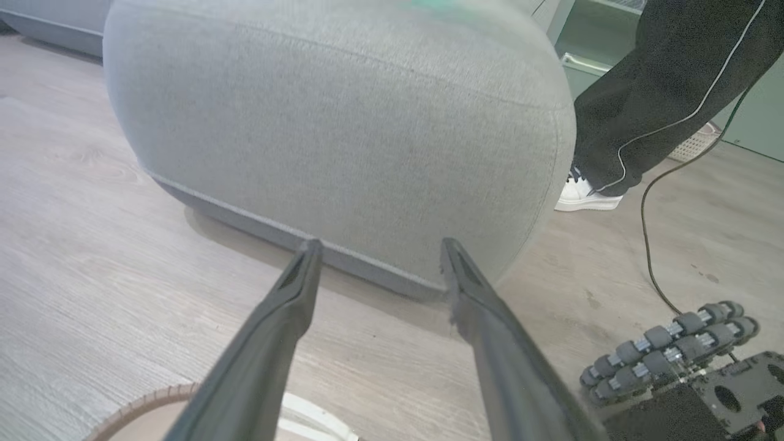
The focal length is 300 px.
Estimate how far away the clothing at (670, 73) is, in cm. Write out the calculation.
True size ≈ 21.0 cm
Edge pixels: (636, 35), (710, 117)
Apparent size = sqrt((710 - 636)^2 + (117 - 35)^2) = 110 px
Distance = focal length * true size / apparent size = 300 * 21.0 / 110 = 57.3 cm
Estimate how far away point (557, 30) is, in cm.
124.5
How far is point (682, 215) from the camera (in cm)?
83.1
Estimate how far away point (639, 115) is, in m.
0.595
